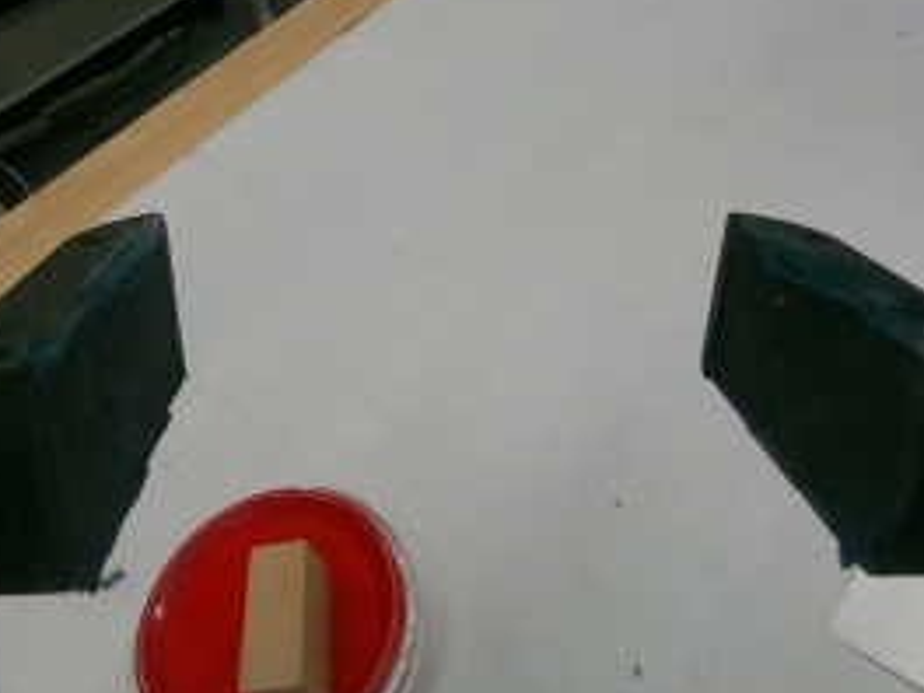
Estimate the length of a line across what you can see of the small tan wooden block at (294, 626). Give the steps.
Actual size ≈ 2.0 cm
Edges: (246, 626), (327, 626)
Size in the image = 327 − 246 = 81 px
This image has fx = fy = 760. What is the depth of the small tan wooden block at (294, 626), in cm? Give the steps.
Depth = focal length × actual size ÷ size in the image = 760 × 2.0 ÷ 81 = 18.8 cm
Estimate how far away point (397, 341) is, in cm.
27.8
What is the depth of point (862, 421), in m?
0.08
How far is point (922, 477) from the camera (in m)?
0.08
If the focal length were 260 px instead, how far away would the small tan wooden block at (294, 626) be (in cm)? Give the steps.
Depth = focal length × actual size ÷ size in the image = 260 × 2.0 ÷ 81 = 6.4 cm
